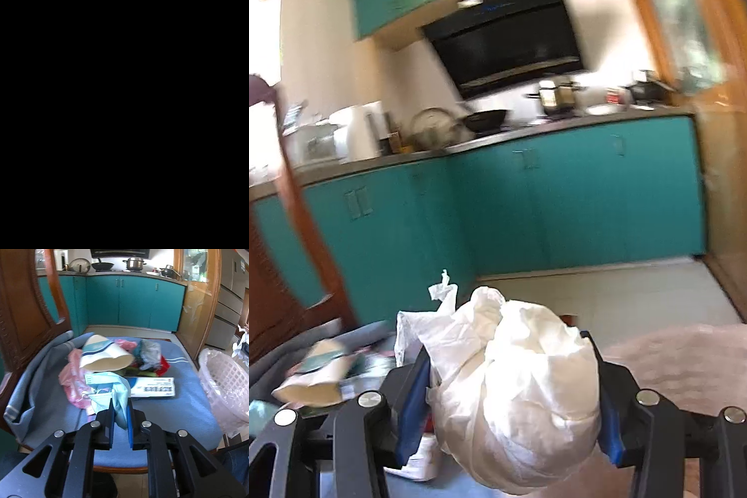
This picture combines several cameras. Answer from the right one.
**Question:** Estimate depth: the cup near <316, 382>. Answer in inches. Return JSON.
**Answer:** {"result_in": 9.5}

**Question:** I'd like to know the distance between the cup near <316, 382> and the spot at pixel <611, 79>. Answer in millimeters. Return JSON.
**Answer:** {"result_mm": 2040}

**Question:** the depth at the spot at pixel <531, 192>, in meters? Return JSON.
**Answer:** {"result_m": 1.525}

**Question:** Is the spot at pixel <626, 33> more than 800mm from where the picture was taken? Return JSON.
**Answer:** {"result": true}

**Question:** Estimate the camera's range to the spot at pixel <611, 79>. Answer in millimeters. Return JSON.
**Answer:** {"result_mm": 1630}

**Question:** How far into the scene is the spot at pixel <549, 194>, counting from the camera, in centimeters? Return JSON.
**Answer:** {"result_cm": 150.0}

